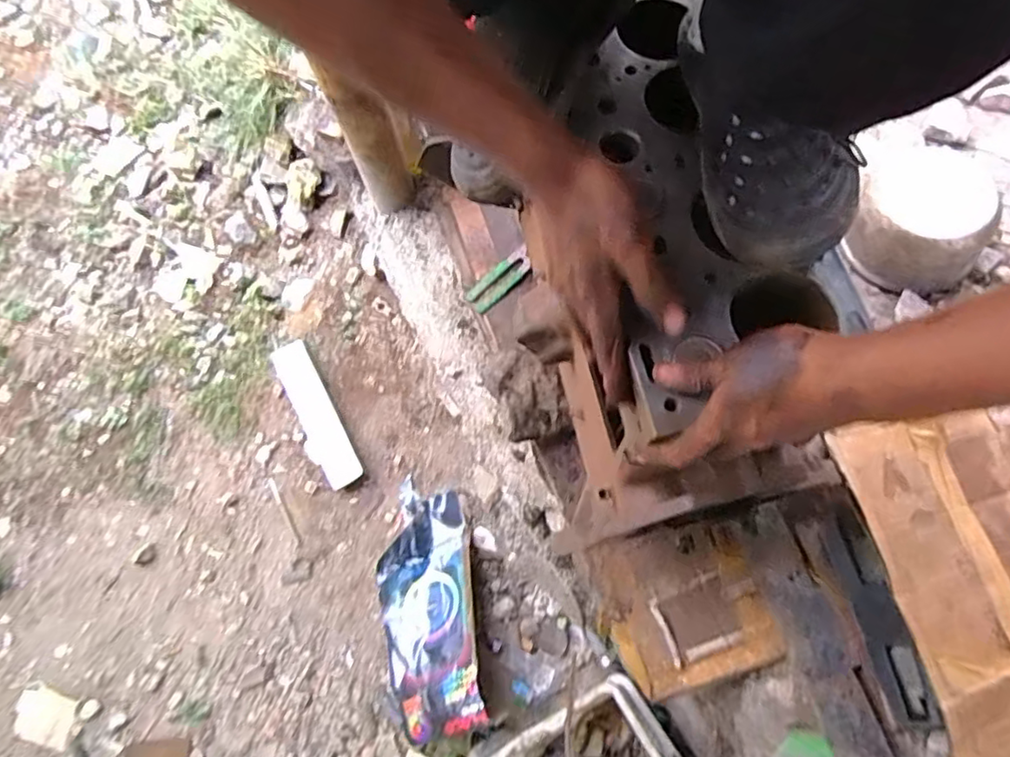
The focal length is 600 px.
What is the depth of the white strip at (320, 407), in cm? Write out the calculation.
Edges: (282, 346), (347, 487)
Physical size ≈ 37.5 cm
Size in the image = √((347 − 282)² + (487 − 346)²) = 155 px
Depth = focal length × physical size ÷ size in the image = 600 × 37.5 ÷ 155 = 145.2 cm
